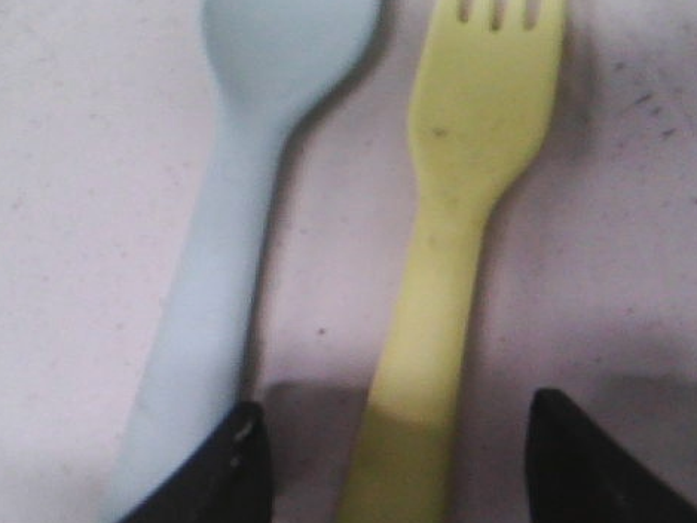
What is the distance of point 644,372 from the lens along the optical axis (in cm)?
13.0

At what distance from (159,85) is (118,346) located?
48 mm

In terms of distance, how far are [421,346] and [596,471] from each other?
0.143ft

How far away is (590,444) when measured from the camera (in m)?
0.092

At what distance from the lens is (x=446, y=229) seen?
12.6 cm

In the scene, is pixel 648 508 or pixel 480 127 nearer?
pixel 648 508

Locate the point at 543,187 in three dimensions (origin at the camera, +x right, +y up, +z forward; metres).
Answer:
(0.036, 0.014, 0.135)

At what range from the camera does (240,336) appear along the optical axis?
5.18 inches

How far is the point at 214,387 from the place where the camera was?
131 mm

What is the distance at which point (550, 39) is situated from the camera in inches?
5.03

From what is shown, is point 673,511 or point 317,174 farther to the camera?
point 317,174

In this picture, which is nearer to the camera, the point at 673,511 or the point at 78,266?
the point at 673,511

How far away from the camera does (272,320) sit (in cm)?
13.3

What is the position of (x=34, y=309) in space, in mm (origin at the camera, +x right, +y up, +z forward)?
(-56, -9, 136)

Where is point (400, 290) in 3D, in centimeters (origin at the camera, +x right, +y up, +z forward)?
(0.9, -0.5, 12.9)

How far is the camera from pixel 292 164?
0.135 m

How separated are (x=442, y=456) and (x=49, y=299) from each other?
0.075m

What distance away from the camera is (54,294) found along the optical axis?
0.136 m

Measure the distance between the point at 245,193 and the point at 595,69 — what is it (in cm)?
6.9

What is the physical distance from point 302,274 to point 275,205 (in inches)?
0.53

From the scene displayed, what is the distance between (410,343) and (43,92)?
82mm
